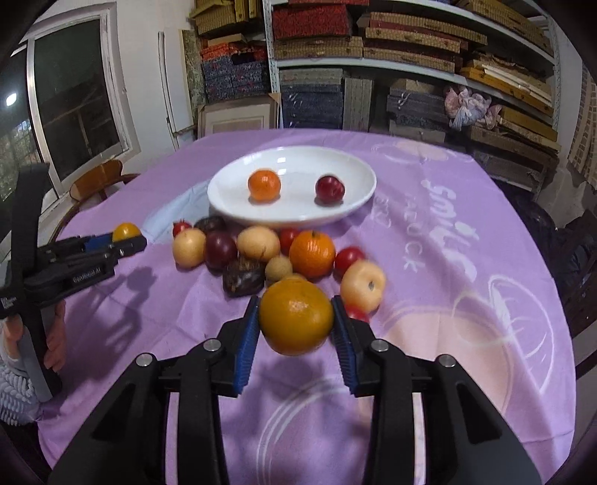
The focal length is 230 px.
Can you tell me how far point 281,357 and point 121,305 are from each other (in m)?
0.205

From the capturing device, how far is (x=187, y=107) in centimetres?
134.2

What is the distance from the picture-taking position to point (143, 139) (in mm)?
1142

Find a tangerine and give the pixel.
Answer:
(311,253)

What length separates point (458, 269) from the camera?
0.208m

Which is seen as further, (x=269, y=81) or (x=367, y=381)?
(x=269, y=81)

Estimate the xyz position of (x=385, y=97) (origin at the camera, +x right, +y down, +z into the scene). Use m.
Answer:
(0.565, -0.927, 1.130)

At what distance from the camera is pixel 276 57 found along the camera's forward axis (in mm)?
1061

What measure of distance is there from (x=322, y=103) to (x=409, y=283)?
1363 mm

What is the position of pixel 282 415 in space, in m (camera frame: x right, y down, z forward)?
(-0.009, 0.125, 0.135)

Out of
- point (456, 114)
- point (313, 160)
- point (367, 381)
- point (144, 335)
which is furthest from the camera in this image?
point (456, 114)

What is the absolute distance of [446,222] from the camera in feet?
0.938

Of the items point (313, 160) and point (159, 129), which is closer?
point (313, 160)

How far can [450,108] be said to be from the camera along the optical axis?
0.873 meters

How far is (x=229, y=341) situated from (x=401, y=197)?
334 mm

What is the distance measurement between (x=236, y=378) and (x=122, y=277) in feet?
0.933

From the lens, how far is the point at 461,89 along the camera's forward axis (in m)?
0.814

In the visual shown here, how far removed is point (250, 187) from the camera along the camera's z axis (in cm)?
32.4
